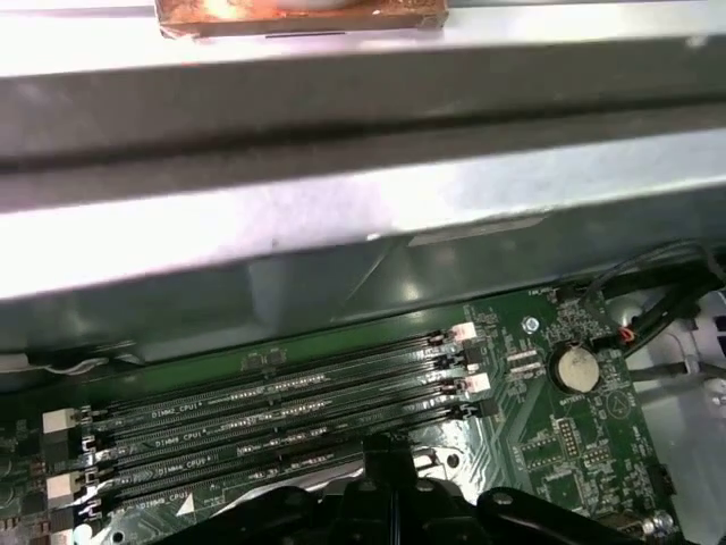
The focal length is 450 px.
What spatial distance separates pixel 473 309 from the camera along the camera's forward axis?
0.658 ft

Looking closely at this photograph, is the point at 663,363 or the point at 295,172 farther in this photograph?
the point at 663,363

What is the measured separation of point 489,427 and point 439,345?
0.134 feet

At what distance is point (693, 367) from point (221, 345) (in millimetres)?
234

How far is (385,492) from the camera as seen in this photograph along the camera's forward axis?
111 millimetres

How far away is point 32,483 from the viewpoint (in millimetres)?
155

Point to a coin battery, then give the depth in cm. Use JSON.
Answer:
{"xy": [575, 366], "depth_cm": 19.8}

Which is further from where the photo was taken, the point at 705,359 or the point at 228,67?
the point at 705,359

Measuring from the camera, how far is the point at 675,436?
22.1 cm

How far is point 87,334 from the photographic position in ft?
0.374

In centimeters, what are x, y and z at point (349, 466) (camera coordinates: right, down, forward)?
(-0.4, 7.3, 17.4)

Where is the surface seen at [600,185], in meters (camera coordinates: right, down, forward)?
(0.025, -0.010, 0.046)

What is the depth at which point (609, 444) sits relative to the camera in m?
0.199

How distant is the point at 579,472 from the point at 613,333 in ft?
0.216

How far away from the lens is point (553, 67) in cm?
4.7

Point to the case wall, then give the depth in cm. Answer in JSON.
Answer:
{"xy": [342, 217], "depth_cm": 4.0}

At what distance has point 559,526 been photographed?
9.1 cm

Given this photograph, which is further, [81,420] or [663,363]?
[663,363]

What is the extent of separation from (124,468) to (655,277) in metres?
0.267
